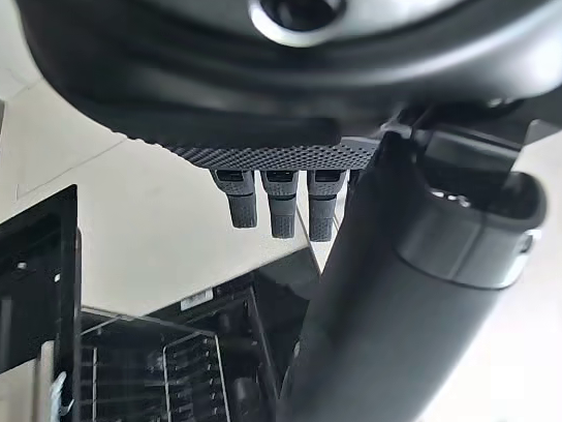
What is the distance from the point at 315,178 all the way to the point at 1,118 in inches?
45.61

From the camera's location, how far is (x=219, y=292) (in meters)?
0.523

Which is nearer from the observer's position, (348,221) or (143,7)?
(143,7)

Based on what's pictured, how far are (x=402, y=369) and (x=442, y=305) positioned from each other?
19 millimetres

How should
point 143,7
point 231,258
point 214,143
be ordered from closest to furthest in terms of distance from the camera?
point 143,7 < point 214,143 < point 231,258

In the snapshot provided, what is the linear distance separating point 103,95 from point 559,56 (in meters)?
0.070

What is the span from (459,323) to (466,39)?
0.162 ft

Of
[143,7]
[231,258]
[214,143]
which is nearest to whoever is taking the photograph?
[143,7]

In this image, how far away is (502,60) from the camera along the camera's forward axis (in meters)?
0.044

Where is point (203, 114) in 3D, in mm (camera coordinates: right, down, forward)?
(-13, -17, 57)

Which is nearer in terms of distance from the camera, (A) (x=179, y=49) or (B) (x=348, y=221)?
(A) (x=179, y=49)

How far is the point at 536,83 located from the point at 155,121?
6.3 centimetres

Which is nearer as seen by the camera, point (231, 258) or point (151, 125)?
point (151, 125)

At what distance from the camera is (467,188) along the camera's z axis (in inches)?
2.06

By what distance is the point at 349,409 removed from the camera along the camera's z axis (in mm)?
73

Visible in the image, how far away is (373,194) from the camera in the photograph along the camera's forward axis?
0.200 ft

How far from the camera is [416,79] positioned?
4.7cm

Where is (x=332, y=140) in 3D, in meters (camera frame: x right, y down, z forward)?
(0.010, -0.014, 0.062)

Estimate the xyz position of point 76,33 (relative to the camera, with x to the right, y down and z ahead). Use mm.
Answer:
(-29, -26, 49)

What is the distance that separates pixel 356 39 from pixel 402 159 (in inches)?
0.83

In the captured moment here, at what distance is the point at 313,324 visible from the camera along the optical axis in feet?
0.256

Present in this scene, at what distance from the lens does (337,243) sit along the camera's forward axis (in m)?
0.073

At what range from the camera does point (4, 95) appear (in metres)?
0.991
